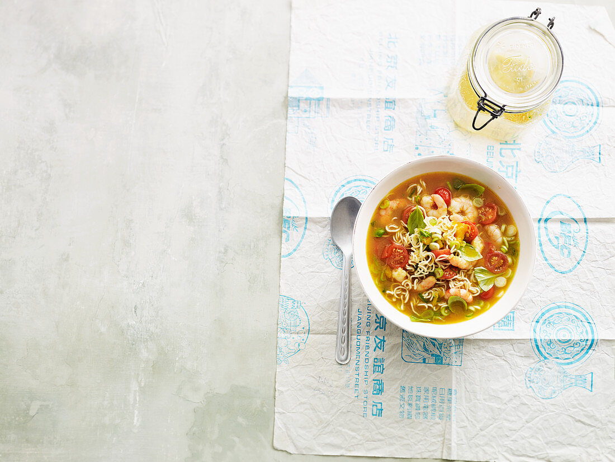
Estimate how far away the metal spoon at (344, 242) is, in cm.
83.9
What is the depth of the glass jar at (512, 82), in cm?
80.0
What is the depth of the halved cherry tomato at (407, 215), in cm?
78.9
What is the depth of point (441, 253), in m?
0.767
